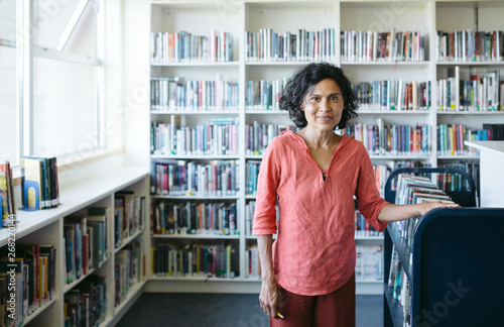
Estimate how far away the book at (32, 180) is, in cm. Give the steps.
Opposite edges: (30, 157), (31, 210)
True span: about 28.1 cm
Span in the image = sqrt((31 - 30)^2 + (210 - 157)^2) = 53 px
Focal length: about 460 px
Depth = focal length * true span / span in the image = 460 * 28.1 / 53 = 243.9 cm
